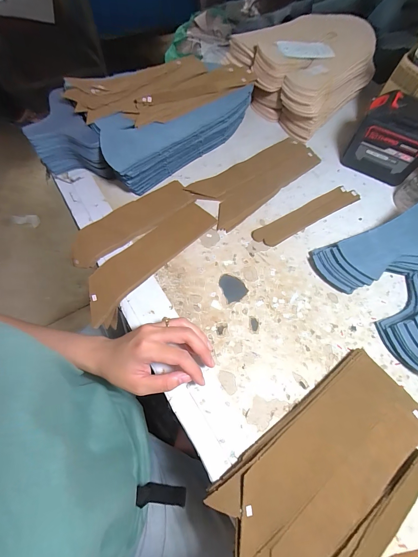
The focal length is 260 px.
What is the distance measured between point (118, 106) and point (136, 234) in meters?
0.212

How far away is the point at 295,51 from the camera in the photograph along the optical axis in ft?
1.538

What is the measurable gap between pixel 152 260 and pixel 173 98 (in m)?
0.279

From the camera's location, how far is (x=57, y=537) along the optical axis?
0.159 meters

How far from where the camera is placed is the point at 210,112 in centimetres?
43.5

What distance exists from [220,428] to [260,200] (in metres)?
0.338

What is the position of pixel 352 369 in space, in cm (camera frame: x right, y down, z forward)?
(16.9, 10.7, 31.1)

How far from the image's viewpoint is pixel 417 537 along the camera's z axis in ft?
0.851

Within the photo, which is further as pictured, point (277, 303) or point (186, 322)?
point (277, 303)

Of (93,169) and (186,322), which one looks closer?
(186,322)

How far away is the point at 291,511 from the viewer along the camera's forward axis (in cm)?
25.0

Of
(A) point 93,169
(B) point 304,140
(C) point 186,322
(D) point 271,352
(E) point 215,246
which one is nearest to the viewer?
(C) point 186,322

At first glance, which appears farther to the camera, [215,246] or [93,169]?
[93,169]

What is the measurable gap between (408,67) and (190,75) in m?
0.354

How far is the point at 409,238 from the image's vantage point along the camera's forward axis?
1.189 feet

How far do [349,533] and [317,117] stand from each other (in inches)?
22.71

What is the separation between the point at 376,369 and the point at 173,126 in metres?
0.448

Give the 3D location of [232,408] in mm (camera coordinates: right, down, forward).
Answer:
(28, 152, 305)

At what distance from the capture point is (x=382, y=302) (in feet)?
1.226

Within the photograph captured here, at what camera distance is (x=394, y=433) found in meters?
0.280

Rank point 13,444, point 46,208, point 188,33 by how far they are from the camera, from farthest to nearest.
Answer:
point 46,208 > point 188,33 > point 13,444

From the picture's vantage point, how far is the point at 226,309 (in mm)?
356

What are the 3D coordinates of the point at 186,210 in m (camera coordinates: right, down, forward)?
(-0.036, -0.107, 0.417)
